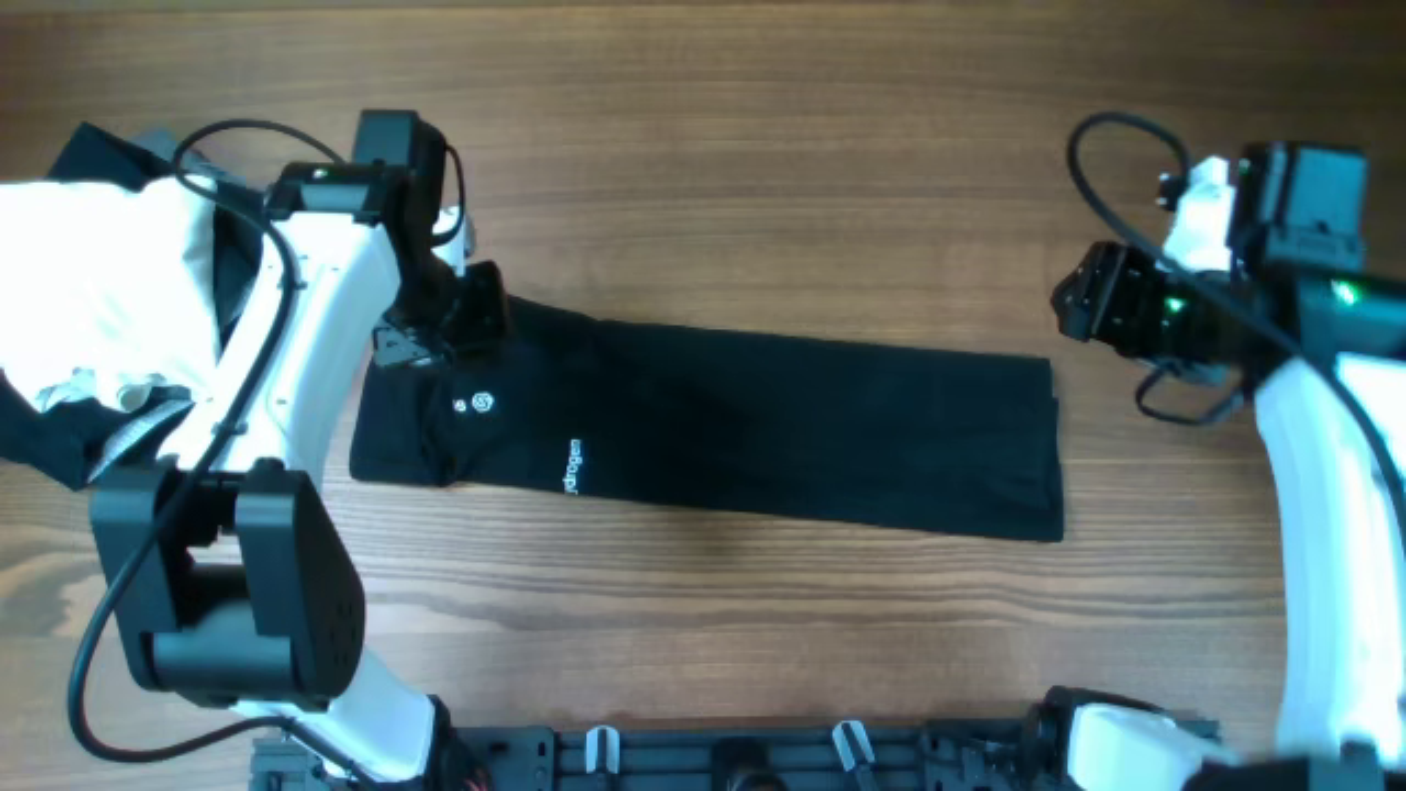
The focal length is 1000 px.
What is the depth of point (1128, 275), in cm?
65.4
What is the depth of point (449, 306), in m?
0.71
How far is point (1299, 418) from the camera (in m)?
0.47
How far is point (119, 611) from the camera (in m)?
0.45
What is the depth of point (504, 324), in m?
0.74
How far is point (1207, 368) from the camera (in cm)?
67.2
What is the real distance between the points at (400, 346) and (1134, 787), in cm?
56.8
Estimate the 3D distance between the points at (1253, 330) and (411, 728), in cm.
55.4
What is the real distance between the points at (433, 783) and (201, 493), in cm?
33.0
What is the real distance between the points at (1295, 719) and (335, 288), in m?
0.49
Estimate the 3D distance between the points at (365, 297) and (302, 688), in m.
0.21
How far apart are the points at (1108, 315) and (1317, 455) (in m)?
0.21
